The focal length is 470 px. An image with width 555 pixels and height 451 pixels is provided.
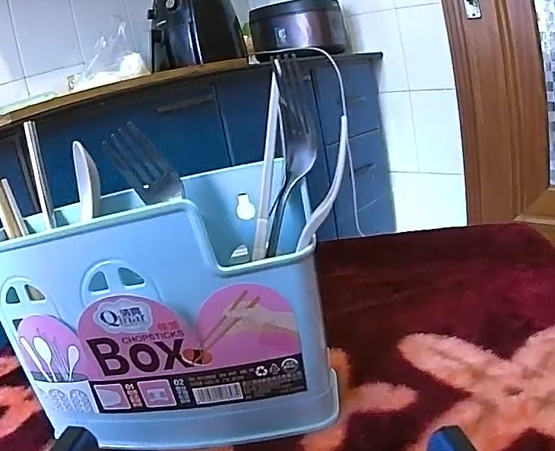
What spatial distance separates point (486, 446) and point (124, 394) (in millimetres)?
196

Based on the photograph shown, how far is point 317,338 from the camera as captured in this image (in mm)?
234

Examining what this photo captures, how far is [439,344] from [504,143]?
1.28 m

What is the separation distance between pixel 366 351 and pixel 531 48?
130.7 centimetres

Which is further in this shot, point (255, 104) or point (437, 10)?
point (437, 10)

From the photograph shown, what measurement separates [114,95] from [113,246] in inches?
27.18

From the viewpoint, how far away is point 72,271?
0.21 m

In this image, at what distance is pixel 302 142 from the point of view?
229 millimetres

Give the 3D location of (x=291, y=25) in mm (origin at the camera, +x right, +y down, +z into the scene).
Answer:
(48, -649, 1407)

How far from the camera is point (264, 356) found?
229mm

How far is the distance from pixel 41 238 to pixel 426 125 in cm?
151.3

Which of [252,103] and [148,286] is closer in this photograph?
[148,286]

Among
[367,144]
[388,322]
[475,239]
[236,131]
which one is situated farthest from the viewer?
[367,144]

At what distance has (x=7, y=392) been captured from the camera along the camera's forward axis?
1.072 ft

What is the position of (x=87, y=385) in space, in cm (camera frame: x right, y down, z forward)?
(-10.9, 8.8, 23.7)

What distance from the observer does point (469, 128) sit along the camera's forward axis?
1.41 metres

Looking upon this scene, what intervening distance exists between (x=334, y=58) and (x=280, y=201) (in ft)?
4.06

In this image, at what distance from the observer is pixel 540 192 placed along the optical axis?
1.33 m

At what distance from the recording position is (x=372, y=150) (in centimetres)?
156.4

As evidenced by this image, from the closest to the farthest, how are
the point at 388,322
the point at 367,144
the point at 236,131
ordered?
the point at 388,322, the point at 236,131, the point at 367,144

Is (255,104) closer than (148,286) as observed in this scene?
No

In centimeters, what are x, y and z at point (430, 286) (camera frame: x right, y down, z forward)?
(13.0, 4.8, 37.7)

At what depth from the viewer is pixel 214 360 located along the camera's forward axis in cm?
22.8
